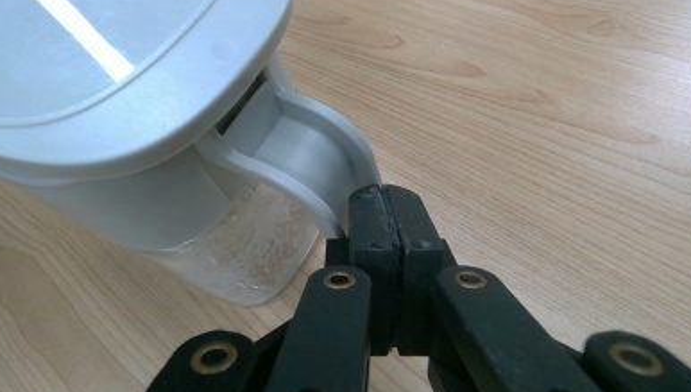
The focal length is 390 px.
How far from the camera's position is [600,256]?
0.149 m

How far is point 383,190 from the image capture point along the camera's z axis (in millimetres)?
108

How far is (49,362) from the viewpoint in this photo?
168mm

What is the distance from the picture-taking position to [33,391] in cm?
16.3

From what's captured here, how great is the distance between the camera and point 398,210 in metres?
0.093

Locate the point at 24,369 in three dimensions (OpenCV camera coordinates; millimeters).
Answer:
(-138, 75, 168)

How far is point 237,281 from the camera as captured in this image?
152 millimetres

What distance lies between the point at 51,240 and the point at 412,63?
0.694ft

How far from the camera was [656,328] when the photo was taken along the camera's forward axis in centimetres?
13.4

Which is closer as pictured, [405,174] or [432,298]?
[432,298]

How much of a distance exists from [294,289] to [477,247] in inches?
3.07

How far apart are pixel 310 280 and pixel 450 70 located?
6.76 inches

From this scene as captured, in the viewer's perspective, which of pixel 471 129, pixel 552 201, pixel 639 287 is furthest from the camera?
pixel 471 129

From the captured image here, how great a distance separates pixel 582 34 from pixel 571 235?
118mm

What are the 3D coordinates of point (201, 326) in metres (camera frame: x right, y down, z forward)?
(-0.060, 0.055, 0.163)

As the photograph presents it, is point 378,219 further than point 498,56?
No

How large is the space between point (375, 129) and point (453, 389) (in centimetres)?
14.7

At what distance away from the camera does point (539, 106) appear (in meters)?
0.187

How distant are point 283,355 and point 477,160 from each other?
0.486 feet

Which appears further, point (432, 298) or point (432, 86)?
point (432, 86)

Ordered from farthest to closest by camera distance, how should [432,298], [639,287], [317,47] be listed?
[317,47]
[639,287]
[432,298]

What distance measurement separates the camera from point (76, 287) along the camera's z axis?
0.602 feet

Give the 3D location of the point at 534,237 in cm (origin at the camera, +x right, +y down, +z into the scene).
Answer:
(7.7, 1.7, 15.7)
